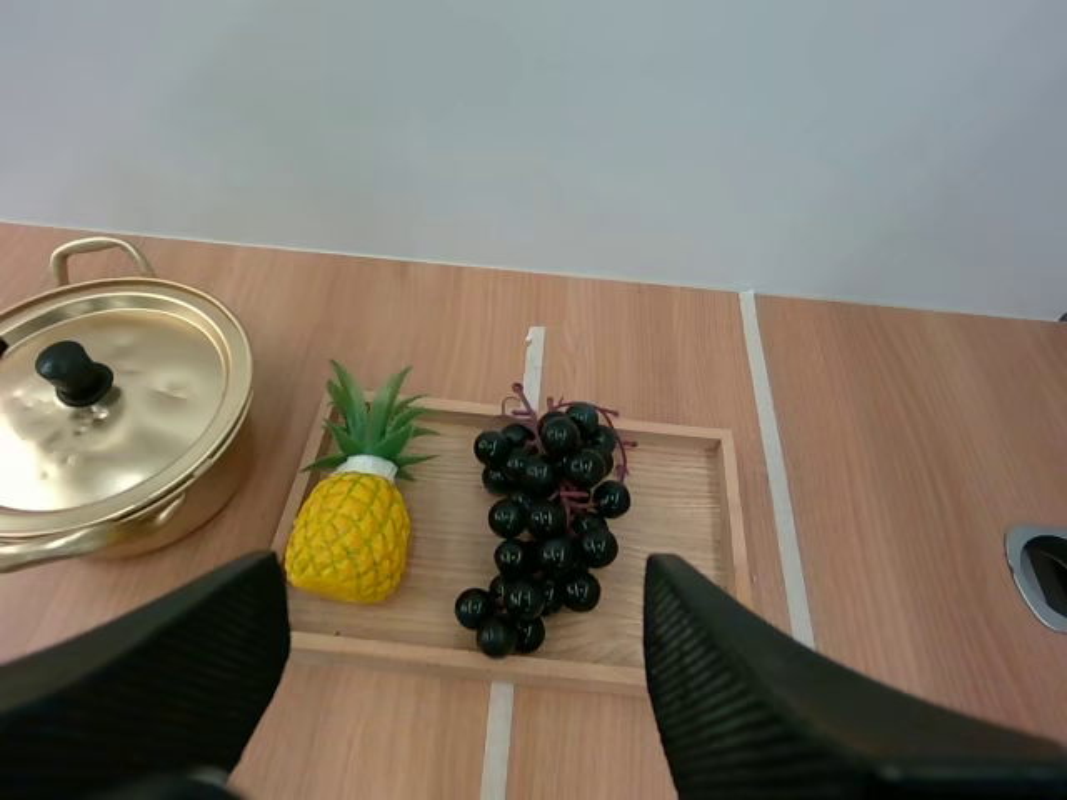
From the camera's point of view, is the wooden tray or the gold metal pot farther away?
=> wooden tray
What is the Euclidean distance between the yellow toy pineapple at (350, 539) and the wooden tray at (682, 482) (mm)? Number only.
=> 203
